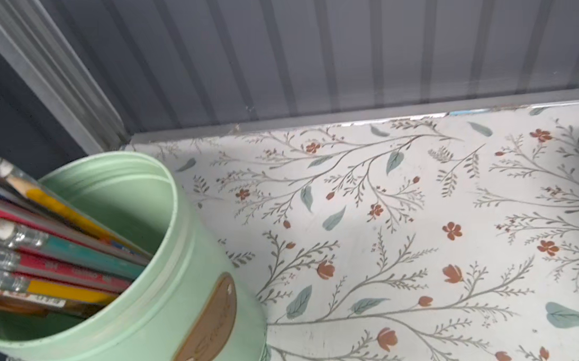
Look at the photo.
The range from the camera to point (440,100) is 17.0 inches.
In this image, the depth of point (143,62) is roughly 17.7 inches.
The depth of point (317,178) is 14.7 inches.
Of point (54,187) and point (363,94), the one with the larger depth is point (363,94).
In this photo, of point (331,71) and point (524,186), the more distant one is point (331,71).
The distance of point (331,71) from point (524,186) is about 9.3 inches.
